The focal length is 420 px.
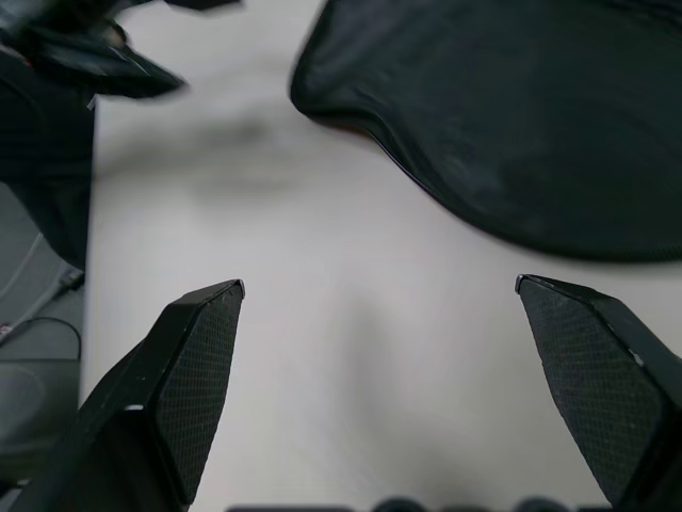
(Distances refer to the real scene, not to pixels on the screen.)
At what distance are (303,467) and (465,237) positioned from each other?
123 millimetres

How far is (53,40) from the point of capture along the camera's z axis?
195 mm

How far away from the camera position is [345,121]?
25.7 cm

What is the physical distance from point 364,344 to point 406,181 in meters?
0.097

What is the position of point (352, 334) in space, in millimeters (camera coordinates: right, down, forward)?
(7, 33, 179)

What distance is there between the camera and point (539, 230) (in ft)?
0.621

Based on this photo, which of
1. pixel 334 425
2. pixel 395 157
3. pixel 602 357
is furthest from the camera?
pixel 395 157

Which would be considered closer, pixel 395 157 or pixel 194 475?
pixel 194 475

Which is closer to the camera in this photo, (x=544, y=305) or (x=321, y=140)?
(x=544, y=305)

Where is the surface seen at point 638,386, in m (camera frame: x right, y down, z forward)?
(0.045, 0.020, 0.062)

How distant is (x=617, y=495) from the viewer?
0.067m

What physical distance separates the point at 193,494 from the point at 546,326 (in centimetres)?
7.6

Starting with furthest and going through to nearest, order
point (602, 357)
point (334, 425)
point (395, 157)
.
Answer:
1. point (395, 157)
2. point (334, 425)
3. point (602, 357)

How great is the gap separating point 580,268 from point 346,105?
0.515 feet

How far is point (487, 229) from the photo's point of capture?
197 mm

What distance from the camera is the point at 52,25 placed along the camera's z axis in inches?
7.71

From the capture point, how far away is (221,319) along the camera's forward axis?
0.086 metres

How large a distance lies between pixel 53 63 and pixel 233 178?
0.105m

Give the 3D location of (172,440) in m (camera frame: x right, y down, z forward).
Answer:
(-0.025, 0.028, 0.063)

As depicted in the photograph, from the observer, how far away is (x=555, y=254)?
184 mm

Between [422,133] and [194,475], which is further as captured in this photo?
[422,133]

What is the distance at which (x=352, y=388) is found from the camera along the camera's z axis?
0.165 metres

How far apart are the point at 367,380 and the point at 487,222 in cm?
9.4
